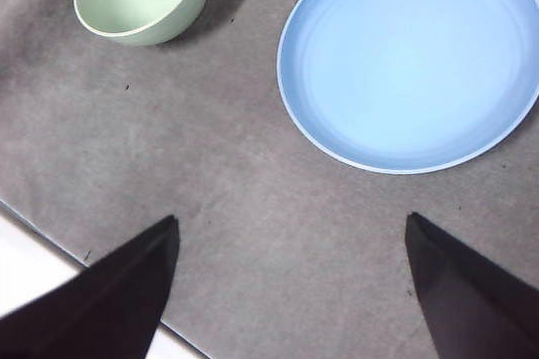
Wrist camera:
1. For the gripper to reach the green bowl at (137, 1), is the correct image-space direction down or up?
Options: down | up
up
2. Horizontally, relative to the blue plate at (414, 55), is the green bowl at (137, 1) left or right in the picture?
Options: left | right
left
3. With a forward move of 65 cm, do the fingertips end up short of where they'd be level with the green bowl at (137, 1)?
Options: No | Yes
No
